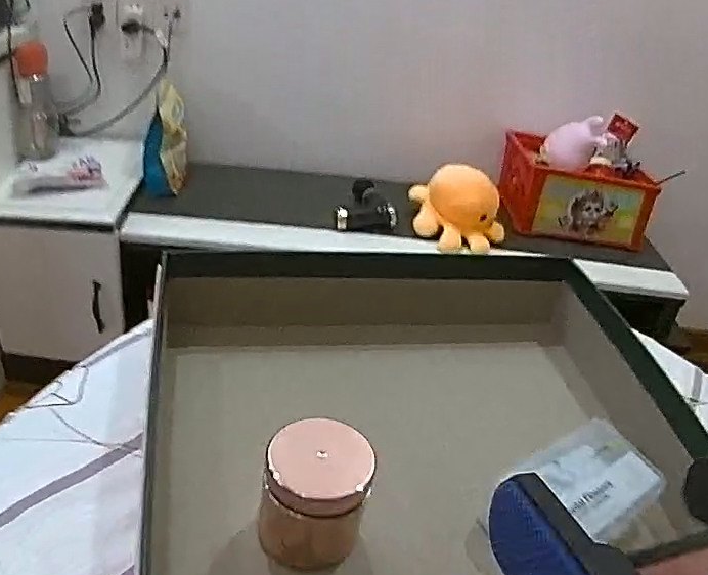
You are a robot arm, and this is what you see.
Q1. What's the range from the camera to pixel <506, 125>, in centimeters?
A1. Roughly 143.0 cm.

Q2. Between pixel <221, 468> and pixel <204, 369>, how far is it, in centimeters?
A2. Roughly 7.6 cm.

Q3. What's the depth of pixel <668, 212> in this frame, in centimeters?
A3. Roughly 156.9 cm.

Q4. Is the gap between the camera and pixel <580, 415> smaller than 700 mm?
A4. Yep.

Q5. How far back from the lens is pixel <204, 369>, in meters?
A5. Roughly 0.361 m.

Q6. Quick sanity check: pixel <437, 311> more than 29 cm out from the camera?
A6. Yep.

